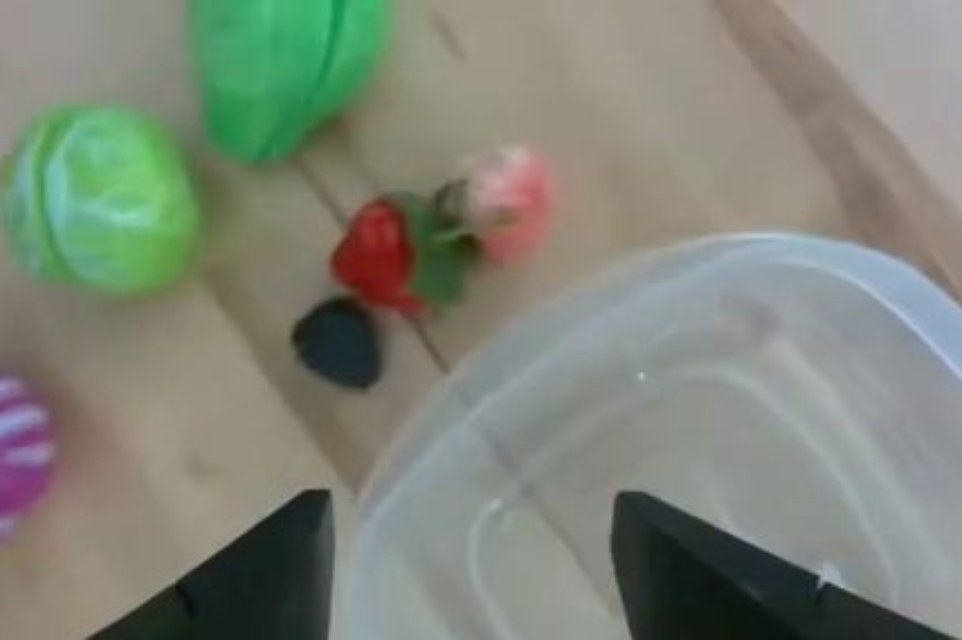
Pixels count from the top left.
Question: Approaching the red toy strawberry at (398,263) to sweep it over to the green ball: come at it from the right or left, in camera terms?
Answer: right

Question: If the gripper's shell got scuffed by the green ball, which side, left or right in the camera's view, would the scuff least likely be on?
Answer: right

